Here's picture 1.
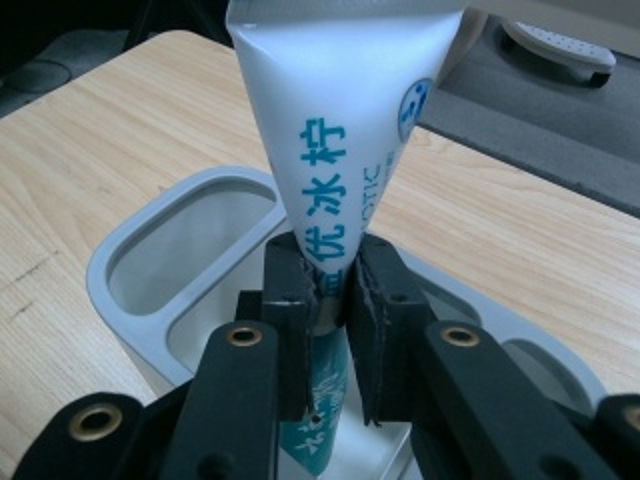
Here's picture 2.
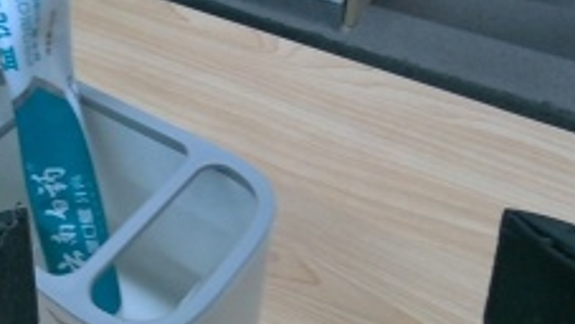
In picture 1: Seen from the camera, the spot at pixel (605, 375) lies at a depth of 25.0 cm.
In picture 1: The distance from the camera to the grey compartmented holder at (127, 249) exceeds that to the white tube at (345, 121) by 6.7 cm.
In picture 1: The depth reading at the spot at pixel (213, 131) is 34.9 cm.
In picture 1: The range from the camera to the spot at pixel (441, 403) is 6.6 cm.
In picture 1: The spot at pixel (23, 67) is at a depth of 136.9 cm.
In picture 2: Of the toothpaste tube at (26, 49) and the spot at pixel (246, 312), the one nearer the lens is the toothpaste tube at (26, 49).
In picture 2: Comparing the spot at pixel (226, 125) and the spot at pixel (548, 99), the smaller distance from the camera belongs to the spot at pixel (226, 125).
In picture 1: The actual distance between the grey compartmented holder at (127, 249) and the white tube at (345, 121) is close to 9.9 cm.
